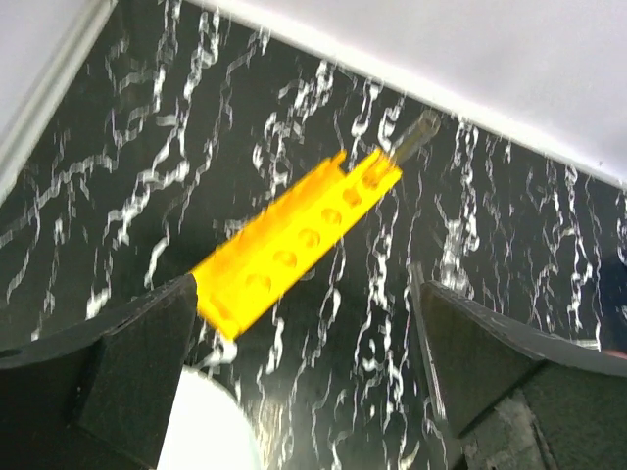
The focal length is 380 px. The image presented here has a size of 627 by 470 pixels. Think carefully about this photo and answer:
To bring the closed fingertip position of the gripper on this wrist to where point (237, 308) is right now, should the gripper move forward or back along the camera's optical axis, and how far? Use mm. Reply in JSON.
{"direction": "forward", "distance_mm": 157}

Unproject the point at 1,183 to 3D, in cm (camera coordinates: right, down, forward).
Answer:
(-29.9, -5.3, 36.0)

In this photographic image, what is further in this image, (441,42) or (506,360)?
(441,42)

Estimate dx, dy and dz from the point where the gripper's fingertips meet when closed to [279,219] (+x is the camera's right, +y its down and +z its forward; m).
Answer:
(-0.035, -0.039, 0.250)

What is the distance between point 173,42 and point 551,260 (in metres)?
0.604

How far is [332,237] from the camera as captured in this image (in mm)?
356

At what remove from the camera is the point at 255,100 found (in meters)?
0.483

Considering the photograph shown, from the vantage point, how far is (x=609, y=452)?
6.0 centimetres

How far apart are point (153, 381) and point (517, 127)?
26.69 inches

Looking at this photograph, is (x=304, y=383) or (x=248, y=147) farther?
(x=248, y=147)

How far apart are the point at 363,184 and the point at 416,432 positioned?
0.911 ft

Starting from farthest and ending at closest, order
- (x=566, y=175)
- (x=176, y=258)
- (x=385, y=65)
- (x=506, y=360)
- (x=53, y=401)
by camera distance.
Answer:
(x=566, y=175), (x=385, y=65), (x=176, y=258), (x=506, y=360), (x=53, y=401)

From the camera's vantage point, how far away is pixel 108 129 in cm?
41.0

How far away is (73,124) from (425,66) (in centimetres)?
46.6

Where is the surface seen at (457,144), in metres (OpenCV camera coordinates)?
(0.215, -0.143, 0.576)

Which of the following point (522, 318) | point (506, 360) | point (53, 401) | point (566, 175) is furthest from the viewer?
point (566, 175)

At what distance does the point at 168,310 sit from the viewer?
119 millimetres

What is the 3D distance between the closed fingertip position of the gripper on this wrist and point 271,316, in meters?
0.268

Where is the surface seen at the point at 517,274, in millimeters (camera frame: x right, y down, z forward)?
(286, 51, 536)

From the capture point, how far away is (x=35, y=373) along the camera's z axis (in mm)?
61

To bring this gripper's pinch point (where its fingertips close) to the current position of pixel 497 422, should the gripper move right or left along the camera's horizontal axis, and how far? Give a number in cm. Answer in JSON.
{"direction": "right", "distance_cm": 4.5}

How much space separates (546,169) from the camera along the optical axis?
626mm

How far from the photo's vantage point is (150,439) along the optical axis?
0.347 ft

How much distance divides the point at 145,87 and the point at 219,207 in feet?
0.550

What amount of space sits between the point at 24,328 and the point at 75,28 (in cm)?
33.4

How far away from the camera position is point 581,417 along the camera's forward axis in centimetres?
6.2
